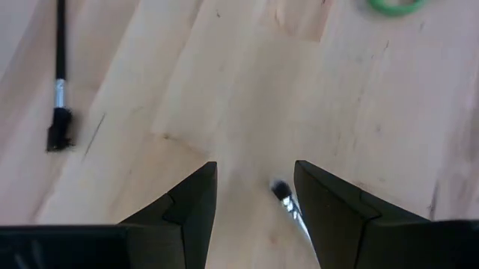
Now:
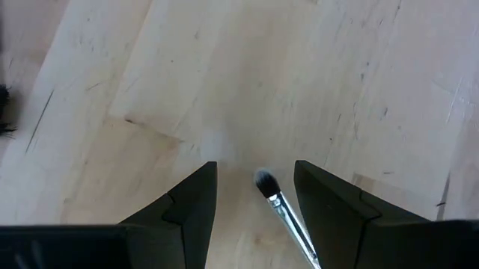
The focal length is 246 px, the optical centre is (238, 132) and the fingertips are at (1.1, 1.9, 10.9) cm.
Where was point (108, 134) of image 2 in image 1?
[148, 147]
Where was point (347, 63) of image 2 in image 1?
[346, 90]
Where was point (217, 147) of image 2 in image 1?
[238, 158]
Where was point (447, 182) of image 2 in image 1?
[435, 188]
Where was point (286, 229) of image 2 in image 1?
[298, 229]
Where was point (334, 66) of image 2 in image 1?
[335, 92]
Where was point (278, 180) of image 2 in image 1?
[290, 186]
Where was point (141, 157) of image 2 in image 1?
[175, 166]
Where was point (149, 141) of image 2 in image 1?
[180, 153]
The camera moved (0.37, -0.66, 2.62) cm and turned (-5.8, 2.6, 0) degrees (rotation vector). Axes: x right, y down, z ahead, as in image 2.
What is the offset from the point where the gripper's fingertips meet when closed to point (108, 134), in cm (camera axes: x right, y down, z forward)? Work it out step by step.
Same point in image 1: (148, 147)
Lens distortion: small
Without the rotation = (148, 147) rotated by (5.8, -2.6, 0) degrees = (135, 122)
Disparity in x = 135 - 108 = 27 px
Pixels from centre = 135 - 238 = -103 px
Depth = (focal length × move right - pixels from centre × move ahead) / disparity = (246 × 0.37 - (-103) × 2.62) / 27 = (91.02 - (-269.86)) / 27 = 360.88 / 27 = 13.4 cm
Right of the camera = (x - centre x) × depth / focal length = (108 - 238) × 13.4 / 246 = -7.1 cm
Down from the camera = (y - centre y) × depth / focal length = (134 - 132) × 13.4 / 246 = 0.1 cm
Offset = (right, down, depth) - fingertips = (-7.1, 0.1, 13.4) - (1.1, 1.9, 10.9) = (-8.2, -1.8, 2.5) cm
Between the fingers? no
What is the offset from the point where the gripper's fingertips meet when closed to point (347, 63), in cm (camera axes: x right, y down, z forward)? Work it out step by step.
Same point in image 1: (346, 90)
Lens distortion: small
Without the rotation = (346, 90) rotated by (5.8, -2.6, 0) degrees = (335, 65)
Disparity in x = 335 - 347 = -12 px
Pixels from centre = 335 - 238 = 97 px
Depth = (focal length × move right - pixels from centre × move ahead) / disparity = (246 × 0.37 - 97 × 2.62) / (-12) = (91.02 - 254.14) / (-12) = -163.12 / (-12) = 13.6 cm
Right of the camera = (x - centre x) × depth / focal length = (347 - 238) × 13.6 / 246 = 6.0 cm
Down from the camera = (y - centre y) × depth / focal length = (63 - 132) × 13.6 / 246 = -3.8 cm
Offset = (right, down, depth) - fingertips = (6.0, -3.8, 13.6) - (1.1, 1.9, 10.9) = (4.9, -5.7, 2.7) cm
Between the fingers? no
